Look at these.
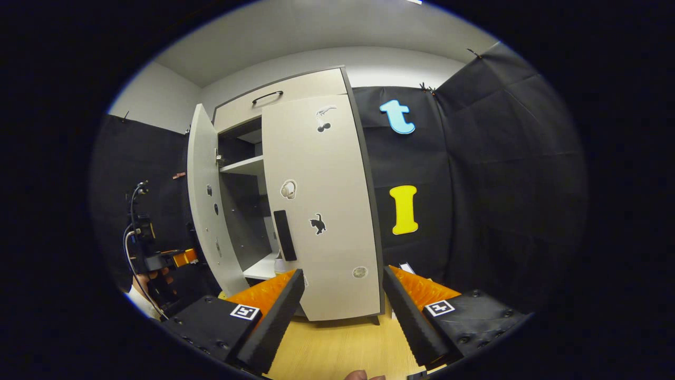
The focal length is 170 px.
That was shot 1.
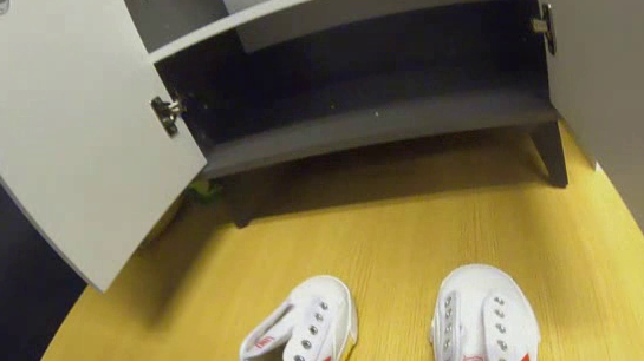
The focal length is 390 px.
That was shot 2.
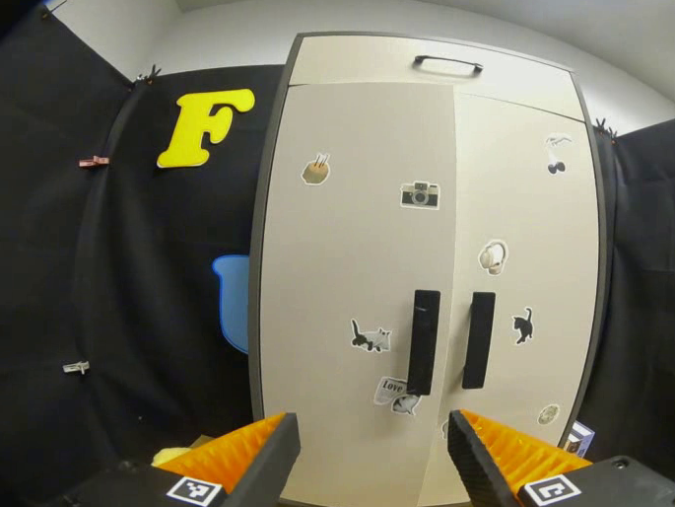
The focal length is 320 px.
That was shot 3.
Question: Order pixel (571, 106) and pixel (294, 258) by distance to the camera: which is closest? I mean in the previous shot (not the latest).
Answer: pixel (571, 106)

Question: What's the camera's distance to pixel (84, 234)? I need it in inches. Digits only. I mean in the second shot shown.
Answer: 12.6

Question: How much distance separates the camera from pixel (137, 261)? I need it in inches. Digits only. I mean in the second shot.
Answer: 25.1

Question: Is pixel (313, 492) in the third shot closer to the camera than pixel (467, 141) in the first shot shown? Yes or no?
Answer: Yes

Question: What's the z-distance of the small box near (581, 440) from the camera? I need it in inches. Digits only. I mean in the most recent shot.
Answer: 14.4

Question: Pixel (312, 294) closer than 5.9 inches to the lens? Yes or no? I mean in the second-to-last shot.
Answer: No

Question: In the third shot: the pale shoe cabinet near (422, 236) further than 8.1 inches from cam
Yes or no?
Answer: Yes

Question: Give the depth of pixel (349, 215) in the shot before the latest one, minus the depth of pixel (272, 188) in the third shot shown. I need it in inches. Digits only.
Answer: 3.6

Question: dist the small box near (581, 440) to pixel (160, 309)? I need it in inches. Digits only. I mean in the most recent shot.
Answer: 45.1

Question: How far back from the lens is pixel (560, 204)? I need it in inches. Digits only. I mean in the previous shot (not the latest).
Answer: 15.9

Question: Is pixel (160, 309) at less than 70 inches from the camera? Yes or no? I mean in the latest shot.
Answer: Yes

